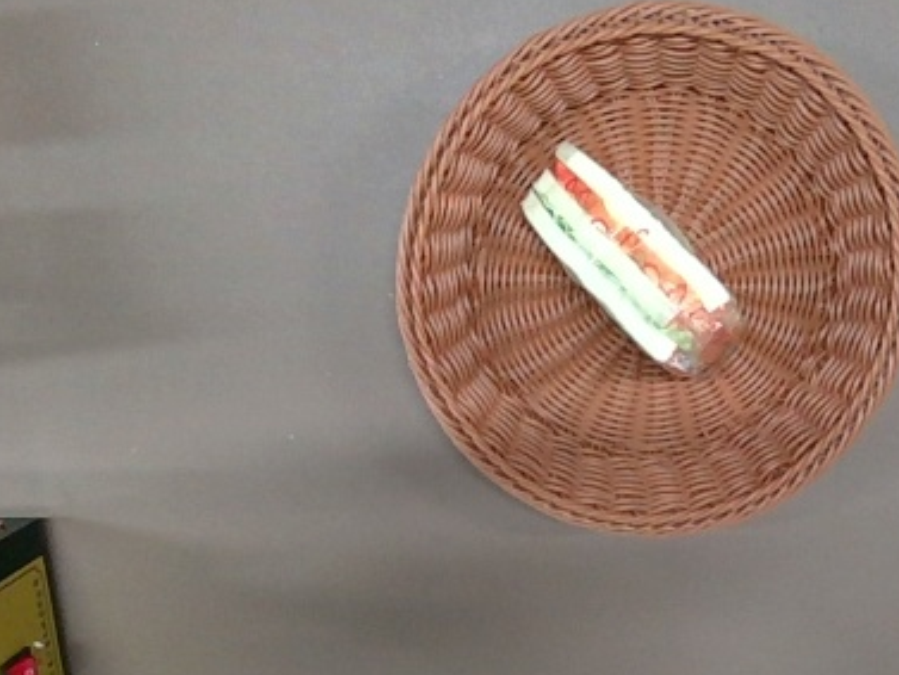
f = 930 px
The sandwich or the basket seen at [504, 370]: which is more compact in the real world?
the sandwich
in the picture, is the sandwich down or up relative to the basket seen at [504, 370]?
up
